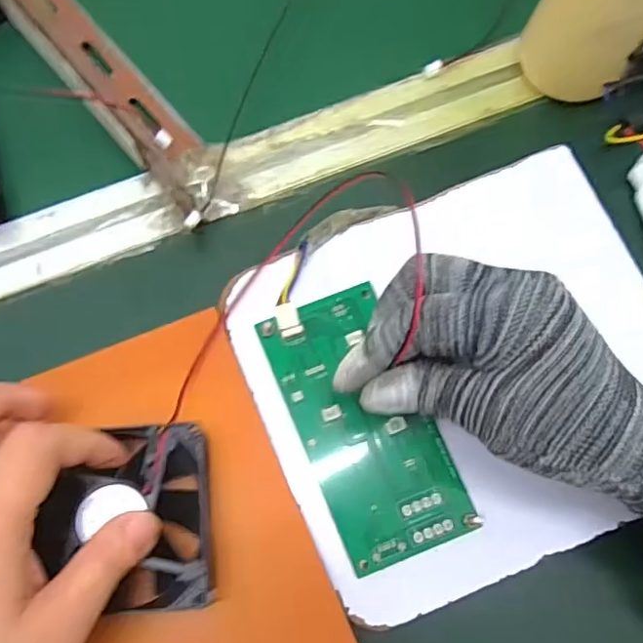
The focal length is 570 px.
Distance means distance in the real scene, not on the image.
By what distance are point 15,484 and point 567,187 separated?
31.2 centimetres

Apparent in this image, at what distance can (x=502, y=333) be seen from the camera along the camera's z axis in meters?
0.219

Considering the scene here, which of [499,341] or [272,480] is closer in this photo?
[499,341]

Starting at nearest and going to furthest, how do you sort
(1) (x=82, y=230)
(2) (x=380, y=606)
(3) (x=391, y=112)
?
(2) (x=380, y=606)
(1) (x=82, y=230)
(3) (x=391, y=112)

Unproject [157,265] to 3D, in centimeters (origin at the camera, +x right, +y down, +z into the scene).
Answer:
(-9.6, -3.0, 33.5)

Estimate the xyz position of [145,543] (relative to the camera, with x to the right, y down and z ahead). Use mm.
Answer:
(-72, 91, 216)

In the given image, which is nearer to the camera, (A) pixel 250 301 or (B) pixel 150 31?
(A) pixel 250 301

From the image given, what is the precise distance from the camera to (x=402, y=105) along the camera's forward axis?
0.374 meters

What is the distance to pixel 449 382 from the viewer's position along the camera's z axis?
239mm

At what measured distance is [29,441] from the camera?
0.201 metres

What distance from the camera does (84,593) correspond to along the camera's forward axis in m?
0.191

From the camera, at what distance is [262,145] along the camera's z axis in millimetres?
354

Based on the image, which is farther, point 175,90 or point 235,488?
point 175,90

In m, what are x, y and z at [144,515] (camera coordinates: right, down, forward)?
(-0.072, 0.080, 0.218)

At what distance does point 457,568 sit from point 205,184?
0.802ft

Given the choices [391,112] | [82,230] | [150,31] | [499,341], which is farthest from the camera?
[150,31]

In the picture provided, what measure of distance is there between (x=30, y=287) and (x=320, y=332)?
6.43 inches

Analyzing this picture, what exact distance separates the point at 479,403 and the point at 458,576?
0.303ft

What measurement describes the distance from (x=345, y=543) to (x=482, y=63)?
0.984ft

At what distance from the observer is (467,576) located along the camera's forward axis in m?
0.258

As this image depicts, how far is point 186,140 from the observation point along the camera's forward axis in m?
0.348

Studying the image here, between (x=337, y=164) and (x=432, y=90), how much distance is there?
0.076m

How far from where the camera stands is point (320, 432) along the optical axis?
0.279 meters
